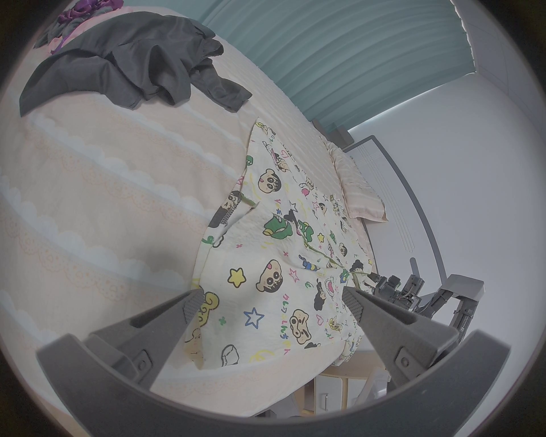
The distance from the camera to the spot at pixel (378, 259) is 84.8 cm.
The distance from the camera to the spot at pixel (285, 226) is 22.8 cm.
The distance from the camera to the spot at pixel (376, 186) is 103.1 cm.
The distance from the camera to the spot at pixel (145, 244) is 9.7 cm.
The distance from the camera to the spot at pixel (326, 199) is 45.5 cm.
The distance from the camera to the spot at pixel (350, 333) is 28.7 cm.
